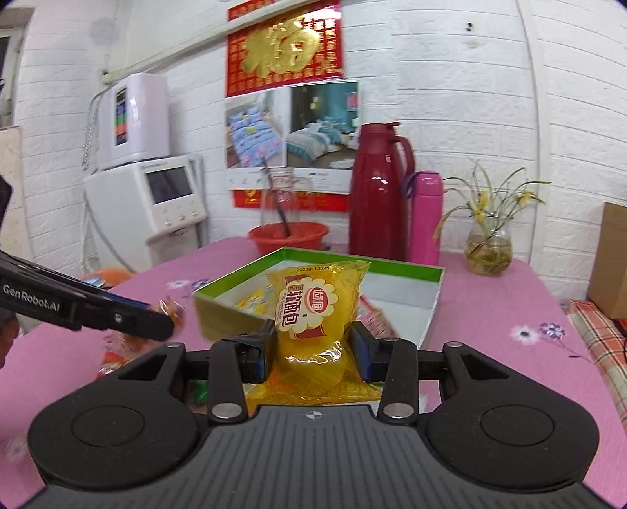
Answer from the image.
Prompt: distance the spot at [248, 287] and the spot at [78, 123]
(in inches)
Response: It comes to 42.4 in.

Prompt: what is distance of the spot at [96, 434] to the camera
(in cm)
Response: It's 3.7 cm away.

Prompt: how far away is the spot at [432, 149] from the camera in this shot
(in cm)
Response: The spot at [432, 149] sits about 60.9 cm away.

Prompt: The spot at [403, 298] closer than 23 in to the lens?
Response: Yes

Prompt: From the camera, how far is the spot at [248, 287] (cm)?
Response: I'd say 44.5 cm.

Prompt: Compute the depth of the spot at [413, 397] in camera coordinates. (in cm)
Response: Roughly 6.0 cm from the viewpoint.

